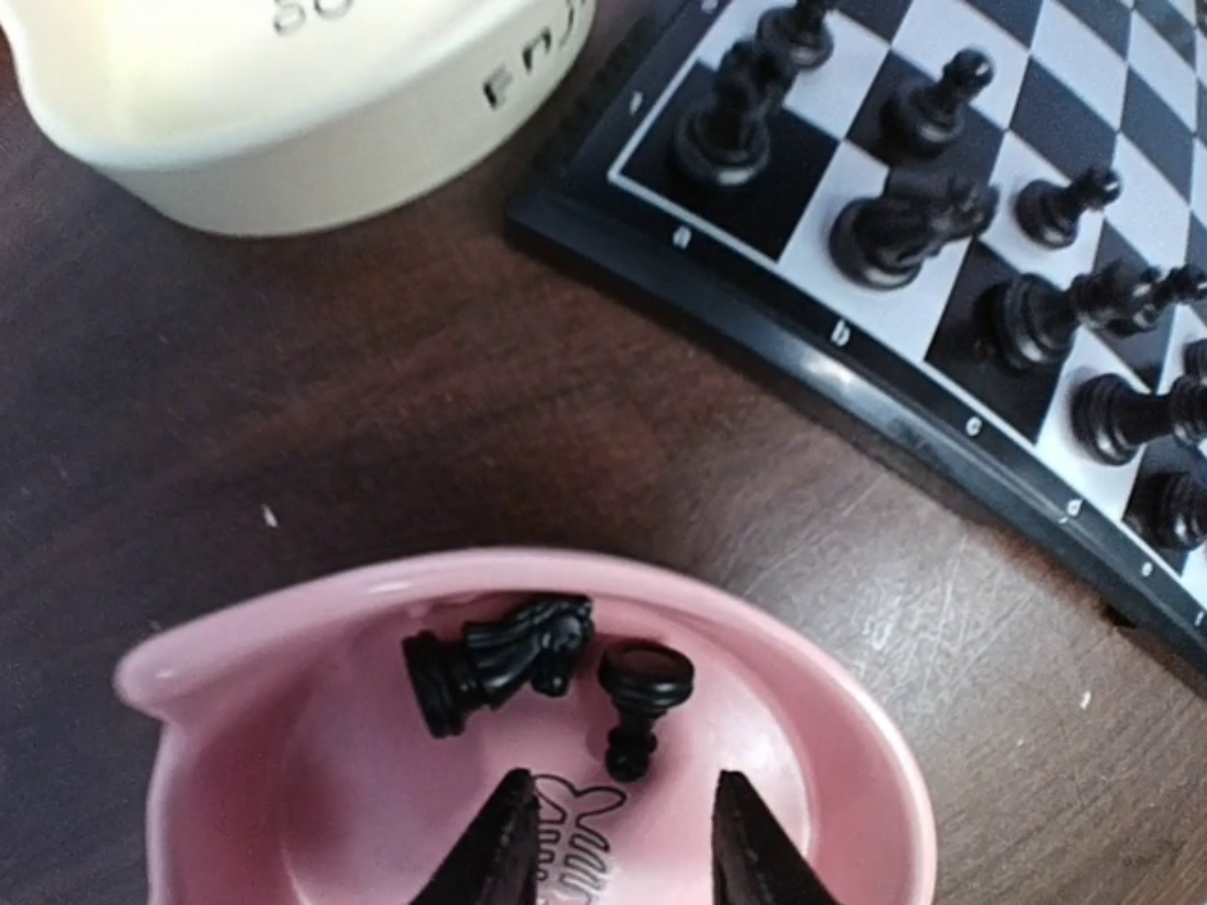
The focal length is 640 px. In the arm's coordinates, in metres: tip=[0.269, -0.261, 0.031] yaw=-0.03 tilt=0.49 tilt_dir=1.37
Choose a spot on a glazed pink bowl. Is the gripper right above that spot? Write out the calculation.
Glazed pink bowl: at (304, 787)
Going straight down, the gripper lands at: (623, 777)
Gap right in the picture ~ -0.061 m
Gap up in the picture ~ -0.007 m
Picture right, in the arm's axes = (cos(yaw), sin(yaw)) = (cos(-0.03), sin(-0.03)) = (1.000, -0.030)
Picture up, in the arm's axes = (-sin(yaw), cos(yaw)) = (0.030, 1.000)
Move = gap right * picture right + gap up * picture up = -0.061 * (1.000, -0.030) + (-0.007) * (0.030, 1.000) = (-0.061, -0.005) m
Target = tip + move = (0.269, -0.261) + (-0.061, -0.005) = (0.208, -0.266) m
Length of the move = sqrt((-0.061)**2 + (-0.005)**2) = 0.061 m
Lined up (within 0.02 m)? 0.061 >= 0.02, so no
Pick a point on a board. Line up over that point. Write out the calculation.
Board: at (1100, 80)
Going straight down, the gripper lands at: (623, 777)
Gap right in the picture ~ 0.125 m
Gap up in the picture ~ 0.159 m
Picture right, in the arm's axes = (cos(yaw), sin(yaw)) = (cos(-0.03), sin(-0.03)) = (1.000, -0.030)
Picture up, in the arm's axes = (-sin(yaw), cos(yaw)) = (0.030, 1.000)
Move = gap right * picture right + gap up * picture up = 0.125 * (1.000, -0.030) + 0.159 * (0.030, 1.000) = (0.130, 0.155) m
Target = tip + move = (0.269, -0.261) + (0.130, 0.155) = (0.399, -0.106) m
Length of the move = sqrt(0.130**2 + 0.155**2) = 0.202 m
Lined up before moving (within 0.02 m)? 0.202 >= 0.02, so no
